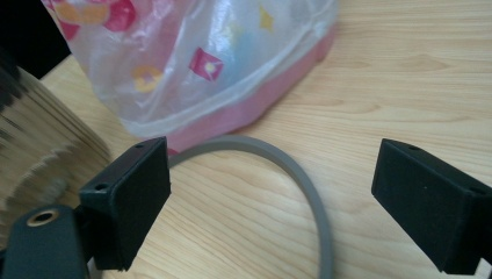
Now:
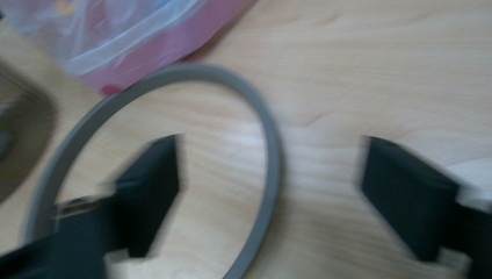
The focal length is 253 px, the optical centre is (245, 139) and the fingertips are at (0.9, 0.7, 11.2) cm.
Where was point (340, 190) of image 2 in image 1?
out of view
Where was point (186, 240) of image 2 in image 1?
out of view
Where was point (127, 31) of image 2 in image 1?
[192, 108]
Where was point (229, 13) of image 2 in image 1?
[277, 94]
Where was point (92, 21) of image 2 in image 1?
[164, 99]
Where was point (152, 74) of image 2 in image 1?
[205, 142]
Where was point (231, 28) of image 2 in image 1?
[276, 105]
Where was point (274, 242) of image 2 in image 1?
out of view
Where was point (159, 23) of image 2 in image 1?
[219, 103]
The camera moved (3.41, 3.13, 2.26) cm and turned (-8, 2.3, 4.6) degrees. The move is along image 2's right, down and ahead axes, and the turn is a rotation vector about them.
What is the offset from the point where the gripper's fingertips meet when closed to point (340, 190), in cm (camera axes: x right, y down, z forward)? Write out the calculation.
Match in image 1: out of view, so can't triangulate
Depth ≈ 14.8 cm
Right of the camera = (x - centre x) * depth / focal length = (340 - 245) * 14.8 / 253 = 5.6 cm
Down from the camera = (y - centre y) * depth / focal length = (190 - 139) * 14.8 / 253 = 3.0 cm
Offset = (right, down, depth) - fingertips = (5.6, 3.0, 14.8) - (0.9, 0.7, 11.2) = (4.7, 2.3, 3.6) cm
Between the fingers? no
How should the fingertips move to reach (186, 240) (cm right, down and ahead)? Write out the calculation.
Match in image 1: out of view, so can't triangulate
Depth ≈ 16.5 cm
Right of the camera = (x - centre x) * depth / focal length = (186 - 245) * 16.5 / 253 = -3.8 cm
Down from the camera = (y - centre y) * depth / focal length = (240 - 139) * 16.5 / 253 = 6.6 cm
Offset = (right, down, depth) - fingertips = (-3.8, 6.6, 16.5) - (0.9, 0.7, 11.2) = (-4.7, 5.9, 5.3) cm
Between the fingers? no
